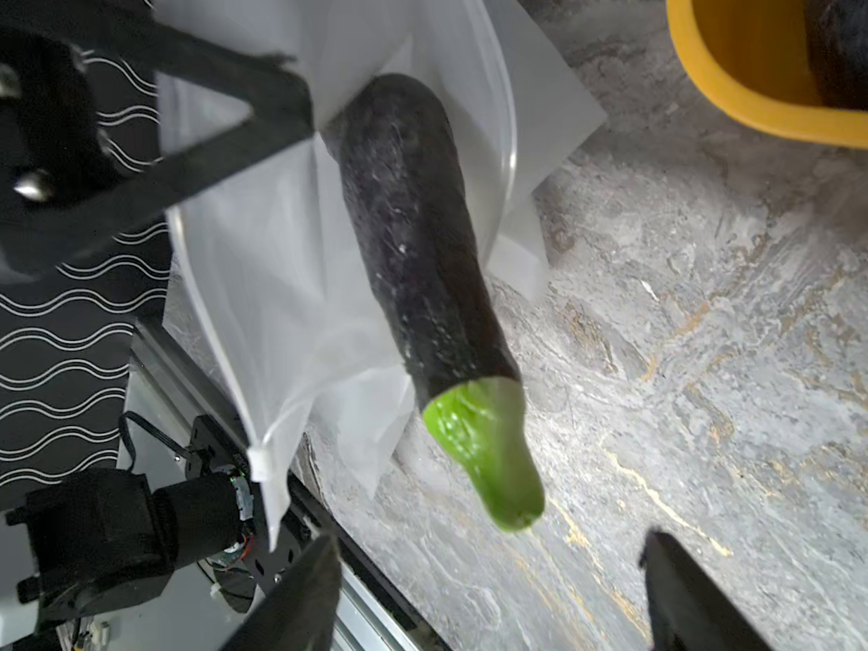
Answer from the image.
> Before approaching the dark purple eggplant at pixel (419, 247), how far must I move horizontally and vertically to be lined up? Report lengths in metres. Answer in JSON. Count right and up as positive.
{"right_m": -0.022, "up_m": 0.041}
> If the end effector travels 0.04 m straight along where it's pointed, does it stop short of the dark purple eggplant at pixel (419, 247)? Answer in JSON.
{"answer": true}
